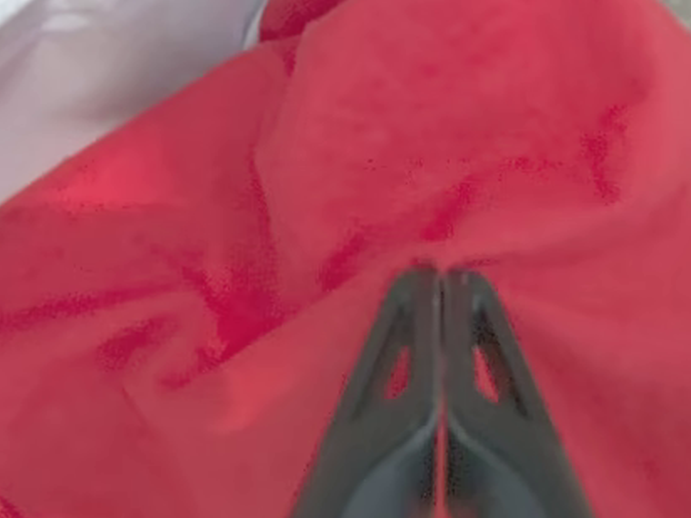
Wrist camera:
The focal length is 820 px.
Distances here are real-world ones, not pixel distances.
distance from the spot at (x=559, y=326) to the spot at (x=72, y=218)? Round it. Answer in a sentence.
The direct distance between the spot at (x=559, y=326) and the spot at (x=72, y=218) works out to 9 cm.
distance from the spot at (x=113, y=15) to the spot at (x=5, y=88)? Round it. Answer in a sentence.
The direct distance between the spot at (x=113, y=15) and the spot at (x=5, y=88) works out to 2 cm.
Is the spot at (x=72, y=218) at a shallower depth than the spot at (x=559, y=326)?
no
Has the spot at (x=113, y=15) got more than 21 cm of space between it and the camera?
no
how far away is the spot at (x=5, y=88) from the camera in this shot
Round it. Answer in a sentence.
The spot at (x=5, y=88) sits 14 cm from the camera.
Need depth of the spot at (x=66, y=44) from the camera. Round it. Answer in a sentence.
Seen from the camera, the spot at (x=66, y=44) lies at a depth of 14 cm.
